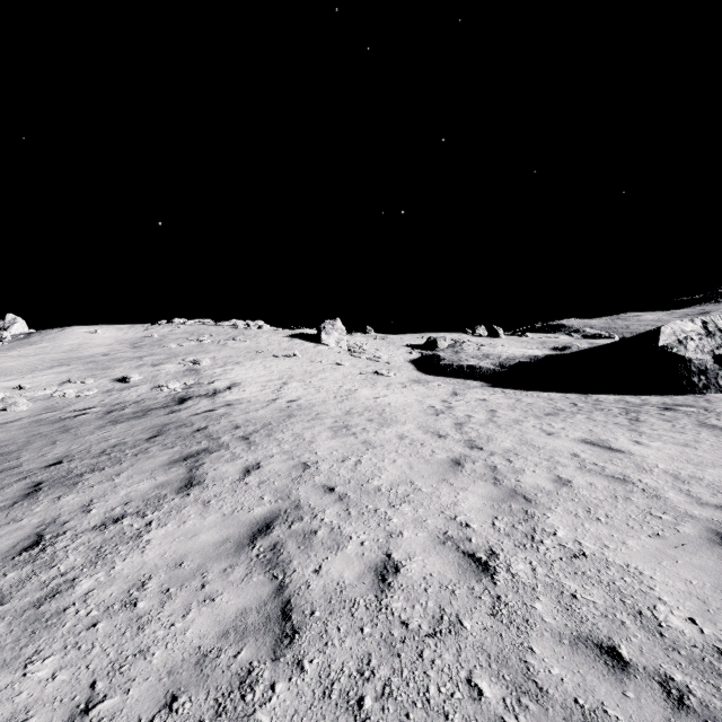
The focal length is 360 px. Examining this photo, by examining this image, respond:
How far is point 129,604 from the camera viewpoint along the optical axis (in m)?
3.70

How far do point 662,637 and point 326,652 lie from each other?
9.09 ft

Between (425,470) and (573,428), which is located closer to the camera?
(425,470)

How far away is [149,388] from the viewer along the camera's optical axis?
1916 centimetres

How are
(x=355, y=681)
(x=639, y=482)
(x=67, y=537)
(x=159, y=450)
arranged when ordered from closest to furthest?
(x=355, y=681) < (x=67, y=537) < (x=639, y=482) < (x=159, y=450)

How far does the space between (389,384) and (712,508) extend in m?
18.7

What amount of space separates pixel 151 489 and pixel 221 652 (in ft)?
14.2

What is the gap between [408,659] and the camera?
9.55 feet

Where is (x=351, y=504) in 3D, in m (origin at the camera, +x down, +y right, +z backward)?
(2.21, -0.15, -5.56)

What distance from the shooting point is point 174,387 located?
63.8 feet

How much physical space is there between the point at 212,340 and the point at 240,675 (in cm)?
3809

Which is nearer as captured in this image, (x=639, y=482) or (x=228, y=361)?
(x=639, y=482)

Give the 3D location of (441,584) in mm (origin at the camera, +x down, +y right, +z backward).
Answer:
(2312, 833, -3727)

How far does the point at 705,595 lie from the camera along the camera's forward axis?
3.45 metres

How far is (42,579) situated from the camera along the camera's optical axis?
163 inches

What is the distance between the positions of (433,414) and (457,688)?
10.6 m

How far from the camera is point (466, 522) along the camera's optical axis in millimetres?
4969

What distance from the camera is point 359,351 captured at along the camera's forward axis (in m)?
36.7

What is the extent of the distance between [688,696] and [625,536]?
2375 millimetres

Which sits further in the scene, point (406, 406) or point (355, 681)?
point (406, 406)

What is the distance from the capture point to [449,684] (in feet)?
8.82

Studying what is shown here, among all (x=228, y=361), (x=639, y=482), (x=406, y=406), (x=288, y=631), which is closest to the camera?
(x=288, y=631)

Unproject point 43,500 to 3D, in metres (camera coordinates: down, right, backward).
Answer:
(2.42, -5.51, -6.27)
